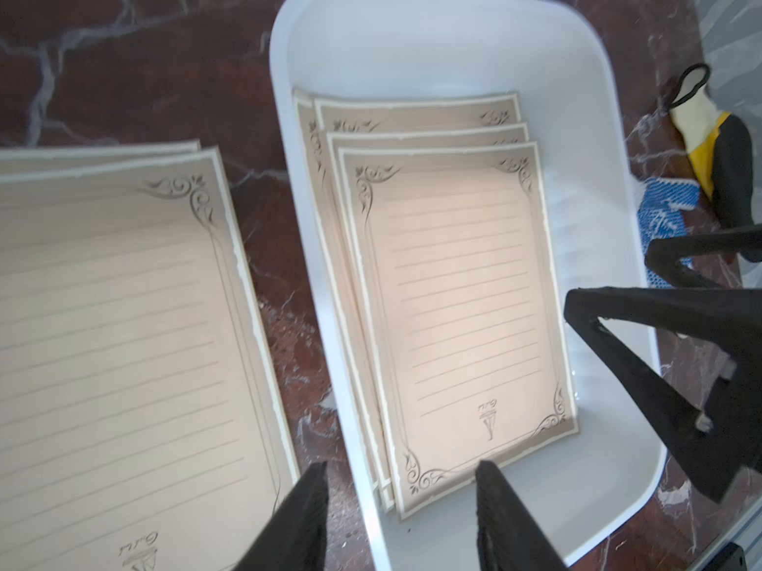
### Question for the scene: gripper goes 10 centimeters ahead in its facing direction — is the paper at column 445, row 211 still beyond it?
Yep.

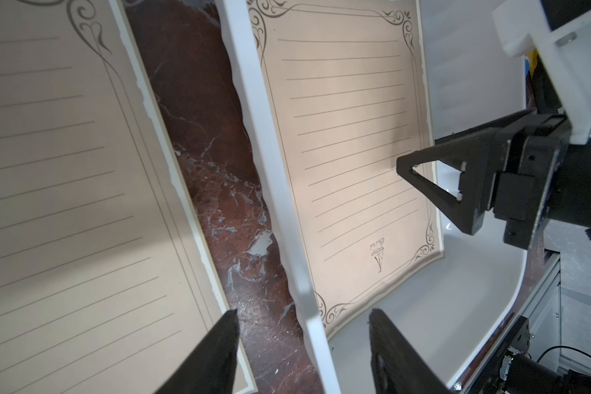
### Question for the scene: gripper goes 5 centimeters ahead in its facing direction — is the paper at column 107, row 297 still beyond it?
Nope.

